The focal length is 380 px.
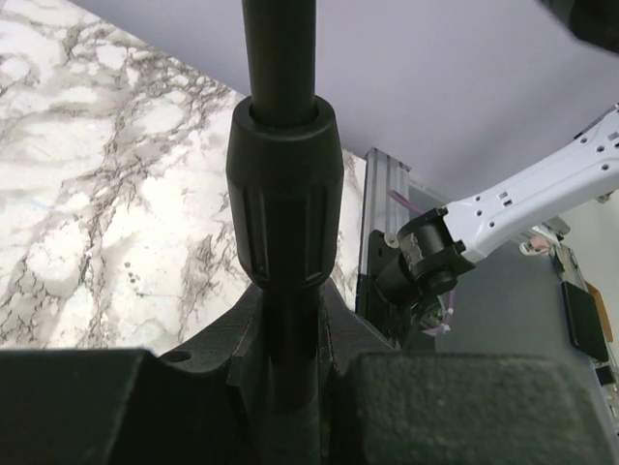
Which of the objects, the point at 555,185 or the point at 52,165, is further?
the point at 52,165

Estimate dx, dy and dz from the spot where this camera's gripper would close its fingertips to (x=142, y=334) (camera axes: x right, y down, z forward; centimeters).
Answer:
(-15.6, 7.5, 21.2)

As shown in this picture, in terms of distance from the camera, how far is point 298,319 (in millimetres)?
100

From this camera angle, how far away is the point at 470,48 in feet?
1.862

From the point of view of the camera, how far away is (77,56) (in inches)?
20.09

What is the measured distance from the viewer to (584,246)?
2633 mm

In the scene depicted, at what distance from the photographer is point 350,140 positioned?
0.717 m

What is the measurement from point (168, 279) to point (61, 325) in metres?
0.104

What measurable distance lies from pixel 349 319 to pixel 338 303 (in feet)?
0.037

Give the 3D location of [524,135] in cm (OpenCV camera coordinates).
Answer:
(37.3, -17.9, 66.1)

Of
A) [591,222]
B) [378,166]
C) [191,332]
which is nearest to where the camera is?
[191,332]

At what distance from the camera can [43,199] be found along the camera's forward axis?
385 millimetres

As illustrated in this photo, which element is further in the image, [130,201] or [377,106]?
[377,106]

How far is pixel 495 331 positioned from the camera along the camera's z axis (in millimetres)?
614

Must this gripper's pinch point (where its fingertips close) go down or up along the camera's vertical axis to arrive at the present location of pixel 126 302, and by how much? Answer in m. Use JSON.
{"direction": "down", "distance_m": 0.045}

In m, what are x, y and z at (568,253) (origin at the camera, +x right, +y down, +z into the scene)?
(0.626, 0.039, 0.919)

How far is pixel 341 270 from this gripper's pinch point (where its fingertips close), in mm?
384

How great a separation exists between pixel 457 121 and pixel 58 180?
603mm

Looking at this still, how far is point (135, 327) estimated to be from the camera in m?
0.362

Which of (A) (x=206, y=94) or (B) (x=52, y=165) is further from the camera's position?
(A) (x=206, y=94)

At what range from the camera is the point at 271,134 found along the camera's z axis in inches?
2.73

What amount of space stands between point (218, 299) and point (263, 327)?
0.341 metres

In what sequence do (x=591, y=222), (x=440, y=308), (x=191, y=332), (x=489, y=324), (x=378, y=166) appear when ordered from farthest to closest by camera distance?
(x=591, y=222) → (x=378, y=166) → (x=489, y=324) → (x=440, y=308) → (x=191, y=332)

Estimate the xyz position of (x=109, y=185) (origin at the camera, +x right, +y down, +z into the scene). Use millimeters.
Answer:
(-232, -59, 430)

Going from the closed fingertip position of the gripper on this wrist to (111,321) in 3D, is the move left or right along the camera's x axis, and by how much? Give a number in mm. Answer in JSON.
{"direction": "left", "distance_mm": 183}

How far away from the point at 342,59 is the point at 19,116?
44.6 cm

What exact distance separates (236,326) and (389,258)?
0.502 meters
